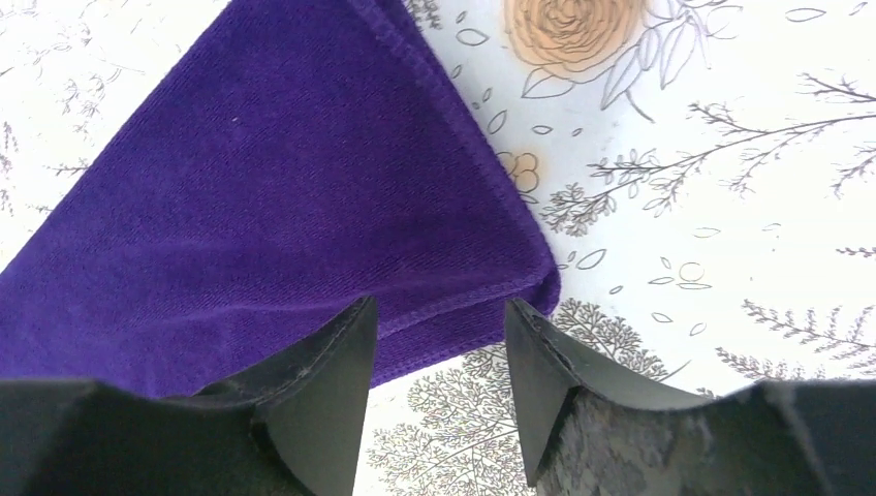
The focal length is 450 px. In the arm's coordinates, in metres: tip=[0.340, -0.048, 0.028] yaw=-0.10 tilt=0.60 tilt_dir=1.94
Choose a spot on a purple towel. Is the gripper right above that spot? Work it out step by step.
Purple towel: pixel (296, 188)
Going straight down, the gripper lands at: (453, 284)
Offset right in the image ~ -0.064 m
Offset up in the image ~ 0.031 m
Image right, in the arm's axes = (cos(yaw), sin(yaw)) = (cos(-0.10), sin(-0.10)) = (0.995, -0.100)
Image up, in the arm's axes = (-sin(yaw), cos(yaw)) = (0.100, 0.995)
Move = offset right * image right + offset up * image up = -0.064 * (0.995, -0.100) + 0.031 * (0.100, 0.995) = (-0.061, 0.037) m
New position = tip + move = (0.340, -0.048) + (-0.061, 0.037) = (0.279, -0.011) m
Length of the move = sqrt((-0.061)**2 + 0.037**2) = 0.071 m
Lined up (within 0.02 m)? 0.071 >= 0.02, so no
